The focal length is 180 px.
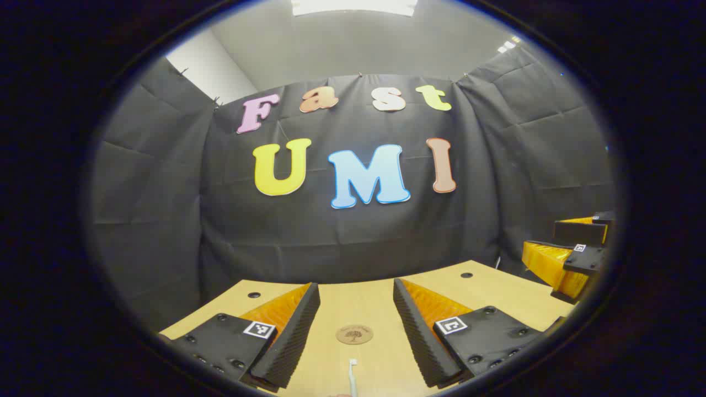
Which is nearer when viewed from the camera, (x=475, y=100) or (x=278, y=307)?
(x=278, y=307)

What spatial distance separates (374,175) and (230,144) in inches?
26.46

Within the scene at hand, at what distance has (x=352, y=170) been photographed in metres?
0.628

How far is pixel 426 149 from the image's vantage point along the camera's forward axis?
0.650 m

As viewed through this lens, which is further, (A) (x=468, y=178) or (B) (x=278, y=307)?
(A) (x=468, y=178)

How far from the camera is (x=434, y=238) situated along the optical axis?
2.072 ft

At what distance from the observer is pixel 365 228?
2.065 feet

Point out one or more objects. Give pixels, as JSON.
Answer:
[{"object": "desktop", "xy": [358, 300]}, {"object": "toothbrush", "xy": [351, 376]}, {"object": "round coaster", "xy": [355, 334]}]

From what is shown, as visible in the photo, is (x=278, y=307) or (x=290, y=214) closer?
(x=278, y=307)

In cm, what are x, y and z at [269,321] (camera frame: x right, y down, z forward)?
(-4.5, 7.3, 6.7)

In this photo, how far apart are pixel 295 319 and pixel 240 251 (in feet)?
2.369

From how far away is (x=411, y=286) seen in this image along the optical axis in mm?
114

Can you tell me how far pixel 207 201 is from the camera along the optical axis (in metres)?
0.623

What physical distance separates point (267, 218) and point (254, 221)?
0.203ft

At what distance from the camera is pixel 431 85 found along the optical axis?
0.662 meters

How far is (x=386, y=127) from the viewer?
0.650 meters

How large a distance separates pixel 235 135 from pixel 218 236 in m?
0.535

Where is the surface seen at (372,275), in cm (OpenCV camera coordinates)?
(7.7, 31.6, 62.3)
